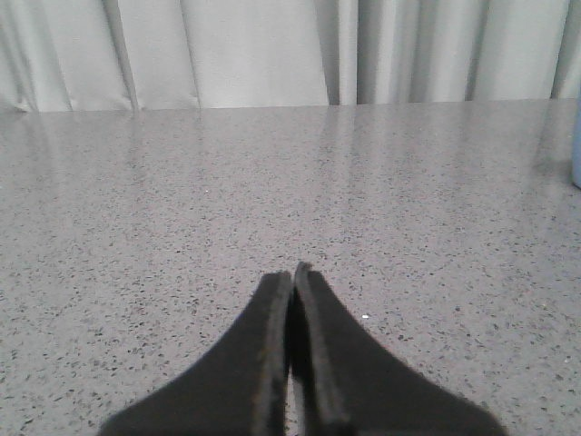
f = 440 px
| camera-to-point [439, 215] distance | 0.34 meters. |
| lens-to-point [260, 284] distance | 0.11 meters. |
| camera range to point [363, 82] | 0.70 meters. |
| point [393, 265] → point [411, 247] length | 0.03 meters. |
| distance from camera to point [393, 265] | 0.28 meters. |
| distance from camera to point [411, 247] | 0.30 meters. |
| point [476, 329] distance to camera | 0.22 meters. |
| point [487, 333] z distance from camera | 0.22 meters. |
